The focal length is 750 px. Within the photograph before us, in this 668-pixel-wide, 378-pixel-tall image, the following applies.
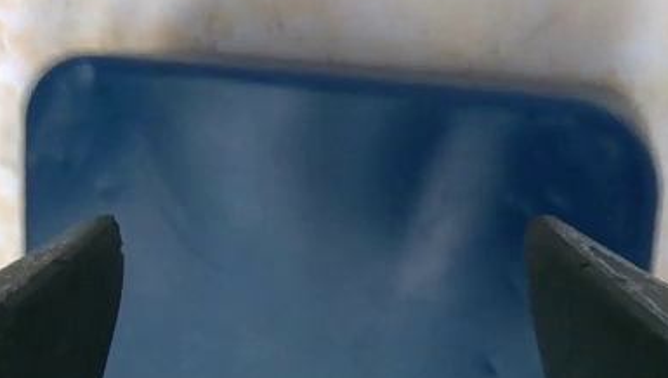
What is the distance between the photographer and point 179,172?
21.3 centimetres

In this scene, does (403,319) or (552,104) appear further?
(403,319)

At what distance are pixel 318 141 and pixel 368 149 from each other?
0.045ft

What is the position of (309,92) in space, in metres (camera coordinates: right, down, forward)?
(-0.006, -0.025, 0.194)

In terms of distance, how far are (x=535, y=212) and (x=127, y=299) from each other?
124 millimetres

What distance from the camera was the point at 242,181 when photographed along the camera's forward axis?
0.206 m

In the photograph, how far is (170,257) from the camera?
0.220 meters

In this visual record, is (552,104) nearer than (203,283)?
Yes

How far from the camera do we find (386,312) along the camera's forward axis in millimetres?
197

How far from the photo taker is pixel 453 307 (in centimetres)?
19.0

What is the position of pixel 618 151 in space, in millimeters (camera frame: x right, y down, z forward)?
(65, -9, 170)

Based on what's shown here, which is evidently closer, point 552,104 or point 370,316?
point 552,104

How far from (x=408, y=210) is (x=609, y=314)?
0.088 meters

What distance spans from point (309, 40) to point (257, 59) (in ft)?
0.071

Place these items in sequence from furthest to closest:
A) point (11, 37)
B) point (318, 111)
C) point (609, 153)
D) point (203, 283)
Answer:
1. point (11, 37)
2. point (203, 283)
3. point (318, 111)
4. point (609, 153)

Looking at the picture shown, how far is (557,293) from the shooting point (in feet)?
0.424

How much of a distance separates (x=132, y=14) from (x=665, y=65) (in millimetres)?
191

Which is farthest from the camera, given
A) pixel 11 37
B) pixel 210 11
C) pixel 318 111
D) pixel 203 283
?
pixel 11 37

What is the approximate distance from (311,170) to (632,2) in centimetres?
11.2

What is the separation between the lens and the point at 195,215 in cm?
21.4

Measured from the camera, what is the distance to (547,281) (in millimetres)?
136

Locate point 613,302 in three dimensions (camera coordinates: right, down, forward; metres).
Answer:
(0.038, 0.015, 0.104)

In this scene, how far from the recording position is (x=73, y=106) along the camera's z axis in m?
0.222
